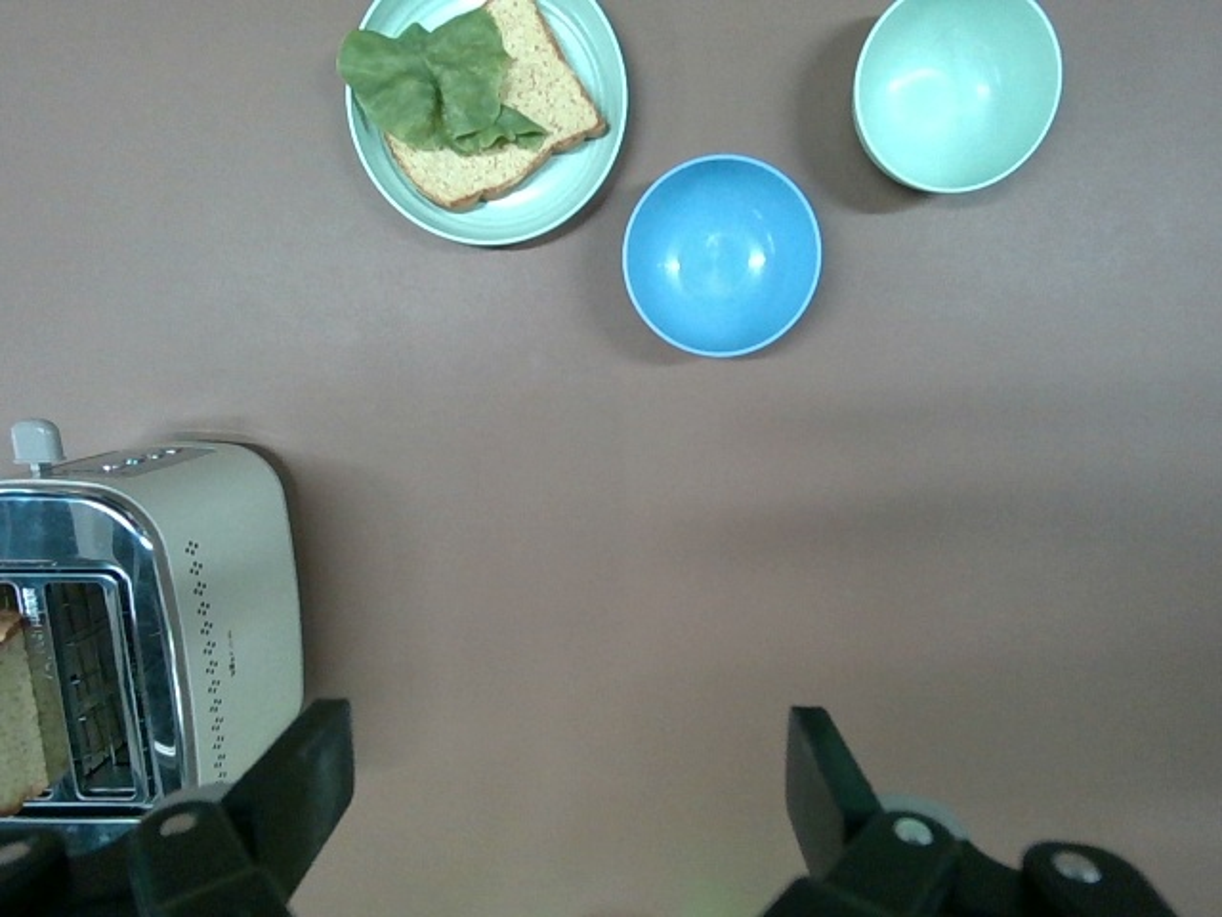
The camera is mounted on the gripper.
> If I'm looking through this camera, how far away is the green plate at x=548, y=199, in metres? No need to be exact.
0.55
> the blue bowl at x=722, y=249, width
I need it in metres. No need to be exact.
0.14
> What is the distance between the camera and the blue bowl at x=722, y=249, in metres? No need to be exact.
0.55
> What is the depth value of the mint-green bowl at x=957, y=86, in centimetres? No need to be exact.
52
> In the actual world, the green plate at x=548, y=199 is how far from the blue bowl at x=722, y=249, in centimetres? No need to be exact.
13
